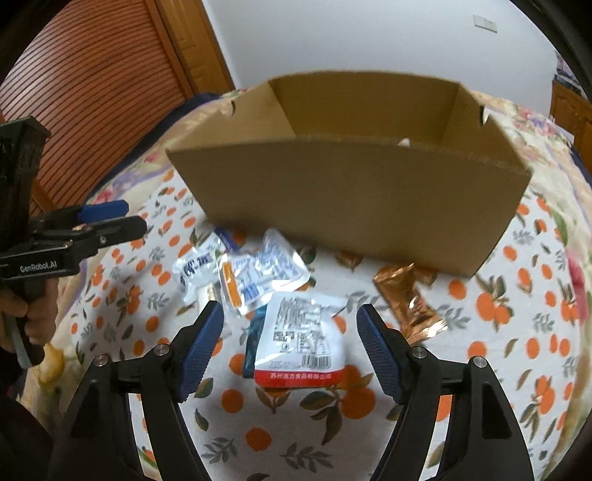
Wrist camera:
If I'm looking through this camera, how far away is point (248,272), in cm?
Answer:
approximately 21.5 cm
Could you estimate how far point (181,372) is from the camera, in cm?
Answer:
approximately 6.1 cm
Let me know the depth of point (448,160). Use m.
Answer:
approximately 0.097 m
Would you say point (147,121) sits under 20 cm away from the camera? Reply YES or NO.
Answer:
NO
